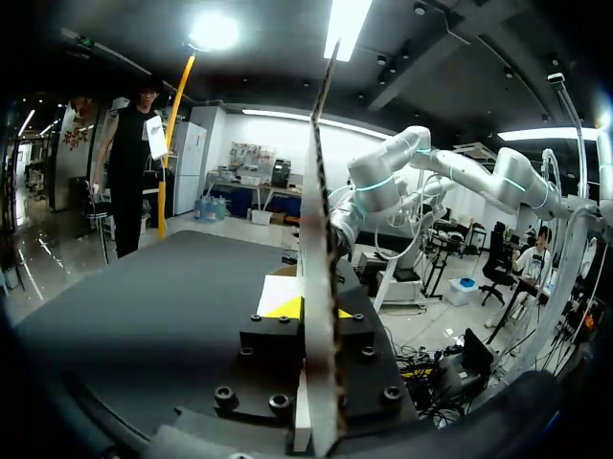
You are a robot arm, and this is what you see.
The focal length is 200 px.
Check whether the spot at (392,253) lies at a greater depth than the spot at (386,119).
Nope
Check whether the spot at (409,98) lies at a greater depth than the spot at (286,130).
Nope
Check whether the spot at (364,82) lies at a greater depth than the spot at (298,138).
Nope
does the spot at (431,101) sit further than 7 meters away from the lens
Nope
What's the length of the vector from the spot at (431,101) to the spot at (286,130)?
Approx. 3.44 meters
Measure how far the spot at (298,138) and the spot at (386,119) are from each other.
Approx. 2.22 meters
